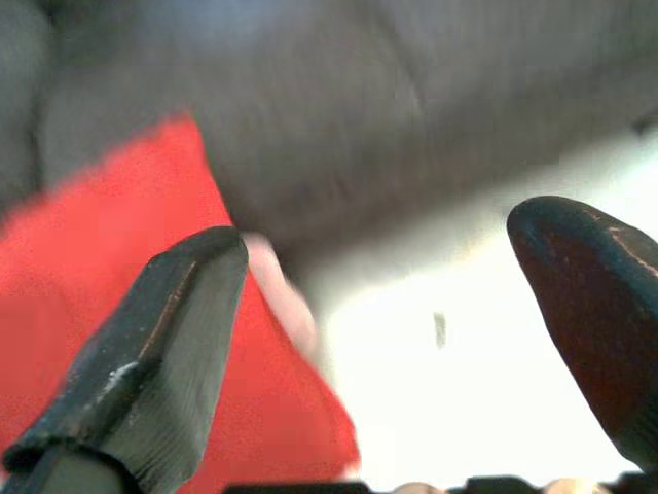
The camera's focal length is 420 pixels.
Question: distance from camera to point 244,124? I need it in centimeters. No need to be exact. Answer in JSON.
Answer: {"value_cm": 48}

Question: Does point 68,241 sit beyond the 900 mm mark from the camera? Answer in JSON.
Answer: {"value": false}

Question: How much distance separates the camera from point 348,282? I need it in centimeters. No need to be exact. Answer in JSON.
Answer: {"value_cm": 81}

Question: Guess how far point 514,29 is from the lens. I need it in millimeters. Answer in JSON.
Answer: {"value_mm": 493}

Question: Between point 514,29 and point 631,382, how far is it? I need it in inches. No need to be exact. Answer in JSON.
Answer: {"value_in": 21}

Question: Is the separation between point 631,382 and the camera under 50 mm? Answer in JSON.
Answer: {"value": false}

